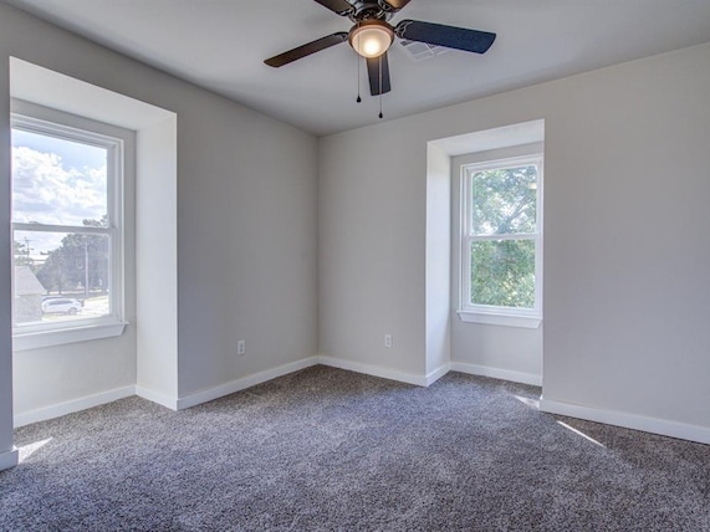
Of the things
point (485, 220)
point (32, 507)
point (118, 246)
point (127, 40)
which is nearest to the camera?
point (32, 507)

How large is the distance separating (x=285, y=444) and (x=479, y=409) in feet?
4.97

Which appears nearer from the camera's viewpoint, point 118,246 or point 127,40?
point 127,40

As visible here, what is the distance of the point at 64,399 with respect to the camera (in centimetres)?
291

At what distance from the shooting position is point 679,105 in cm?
263

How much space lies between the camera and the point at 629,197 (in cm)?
278

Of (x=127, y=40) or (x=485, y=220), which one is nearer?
(x=127, y=40)

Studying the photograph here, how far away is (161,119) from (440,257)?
2723 millimetres

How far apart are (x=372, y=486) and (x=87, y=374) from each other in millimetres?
2382

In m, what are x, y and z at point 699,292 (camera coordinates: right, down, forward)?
(2.16, 0.17, 2.58)

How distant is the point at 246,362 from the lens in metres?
3.60

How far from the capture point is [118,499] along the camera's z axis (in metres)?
1.91

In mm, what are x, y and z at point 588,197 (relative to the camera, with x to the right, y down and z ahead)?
(1669, -494, 2920)

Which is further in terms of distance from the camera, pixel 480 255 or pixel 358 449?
pixel 480 255

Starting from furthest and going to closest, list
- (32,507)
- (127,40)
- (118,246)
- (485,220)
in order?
(485,220), (118,246), (127,40), (32,507)

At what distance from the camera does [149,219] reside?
3.22 meters

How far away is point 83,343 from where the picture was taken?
3.02m

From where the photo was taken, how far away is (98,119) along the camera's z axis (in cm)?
306

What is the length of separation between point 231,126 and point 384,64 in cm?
175

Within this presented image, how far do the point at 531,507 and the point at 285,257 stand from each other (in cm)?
288

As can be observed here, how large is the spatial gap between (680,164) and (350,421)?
2.76 meters

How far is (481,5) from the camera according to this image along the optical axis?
2140 mm

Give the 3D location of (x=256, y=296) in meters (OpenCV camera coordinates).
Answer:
(-0.91, 0.28, 3.71)
